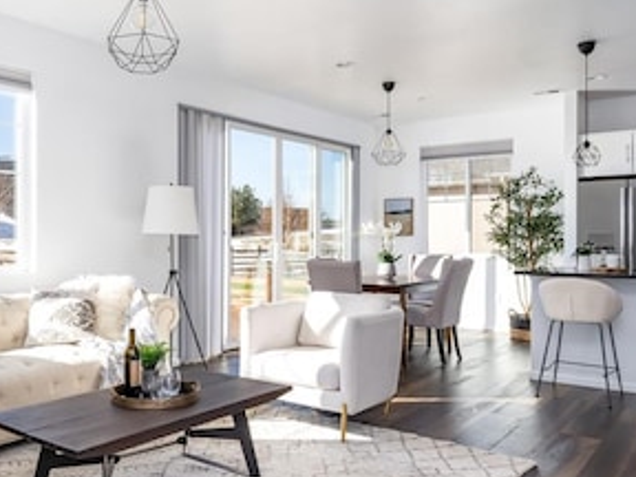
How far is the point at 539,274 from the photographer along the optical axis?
5.57 m

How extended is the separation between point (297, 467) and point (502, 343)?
15.4ft

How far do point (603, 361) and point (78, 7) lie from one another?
180 inches

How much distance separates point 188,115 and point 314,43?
1365mm

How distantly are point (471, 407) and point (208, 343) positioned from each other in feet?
8.40

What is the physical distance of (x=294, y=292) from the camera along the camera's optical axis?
7783 millimetres

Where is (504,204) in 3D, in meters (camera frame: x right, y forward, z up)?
(2.20, 8.40, 0.39)

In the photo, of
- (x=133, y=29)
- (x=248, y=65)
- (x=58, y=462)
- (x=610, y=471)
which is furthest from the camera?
(x=248, y=65)

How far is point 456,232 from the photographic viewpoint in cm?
886

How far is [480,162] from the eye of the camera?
28.9 feet

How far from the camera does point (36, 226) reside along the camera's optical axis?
4660mm

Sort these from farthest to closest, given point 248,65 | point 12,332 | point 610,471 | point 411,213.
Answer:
1. point 411,213
2. point 248,65
3. point 12,332
4. point 610,471

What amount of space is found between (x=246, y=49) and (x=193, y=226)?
153 cm

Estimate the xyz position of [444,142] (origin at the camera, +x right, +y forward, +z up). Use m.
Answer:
(1.59, 8.94, 1.21)

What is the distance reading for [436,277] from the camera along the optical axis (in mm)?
7224

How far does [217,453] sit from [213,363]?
8.35ft

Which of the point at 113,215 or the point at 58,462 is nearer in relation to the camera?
the point at 58,462

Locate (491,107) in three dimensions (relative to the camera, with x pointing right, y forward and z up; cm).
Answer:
(197, 816, 150)

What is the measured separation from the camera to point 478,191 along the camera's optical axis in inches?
346

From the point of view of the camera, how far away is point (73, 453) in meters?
2.16

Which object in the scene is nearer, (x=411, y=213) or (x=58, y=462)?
(x=58, y=462)

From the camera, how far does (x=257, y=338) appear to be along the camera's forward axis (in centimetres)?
428

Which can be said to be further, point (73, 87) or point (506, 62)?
point (506, 62)
